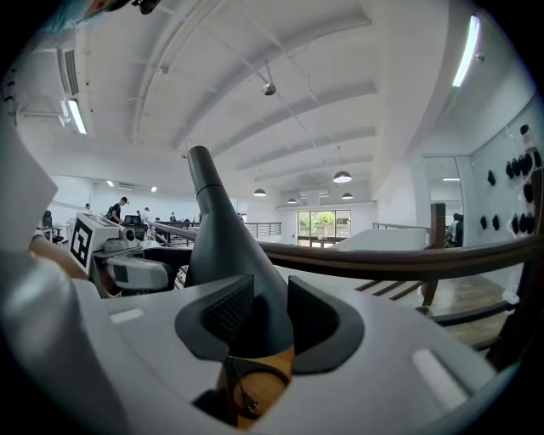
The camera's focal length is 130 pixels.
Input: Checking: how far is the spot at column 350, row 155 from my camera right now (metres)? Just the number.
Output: 4.06
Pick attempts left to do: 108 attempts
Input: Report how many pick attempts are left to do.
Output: 108 attempts
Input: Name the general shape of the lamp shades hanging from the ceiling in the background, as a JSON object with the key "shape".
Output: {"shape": "dome"}
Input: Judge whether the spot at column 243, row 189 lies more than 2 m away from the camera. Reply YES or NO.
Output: YES.
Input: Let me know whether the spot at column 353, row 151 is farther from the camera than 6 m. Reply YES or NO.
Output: NO.
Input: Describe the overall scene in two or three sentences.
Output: This is a wide fisheye view of a bright, open indoor space with a high ceiling, hanging lamps and a railing. A gripper in the foreground has its jaws around a dark, tapered object with a narrow tube-like top. A few people and some equipment can be seen in the background on the left.
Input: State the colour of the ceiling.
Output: The ceiling is white.
